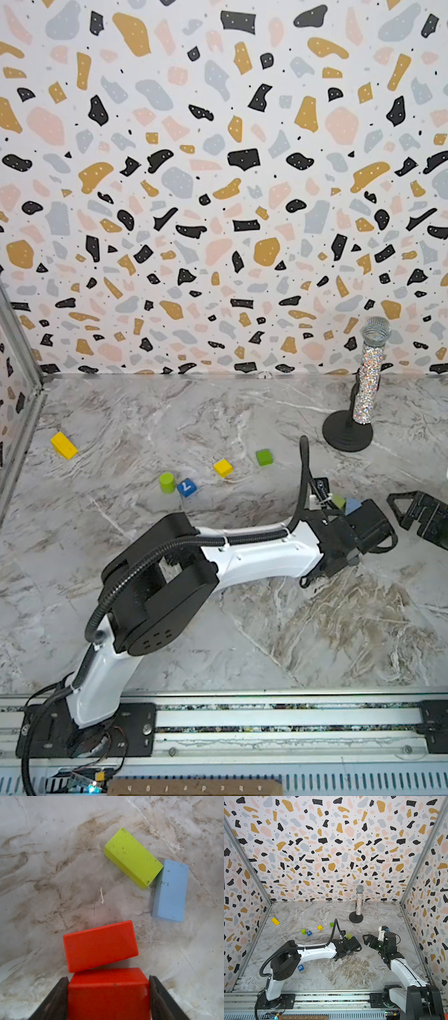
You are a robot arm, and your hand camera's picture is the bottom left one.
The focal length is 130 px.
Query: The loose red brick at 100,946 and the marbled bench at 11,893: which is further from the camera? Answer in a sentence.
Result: As for the loose red brick at 100,946 and the marbled bench at 11,893, the farther away is the marbled bench.
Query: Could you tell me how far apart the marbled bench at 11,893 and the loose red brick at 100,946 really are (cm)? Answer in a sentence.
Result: A straight line from the marbled bench at 11,893 to the loose red brick at 100,946 would be 10.6cm long.
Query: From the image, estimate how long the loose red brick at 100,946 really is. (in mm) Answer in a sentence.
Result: From one end to the other, the loose red brick at 100,946 is roughly 59mm.
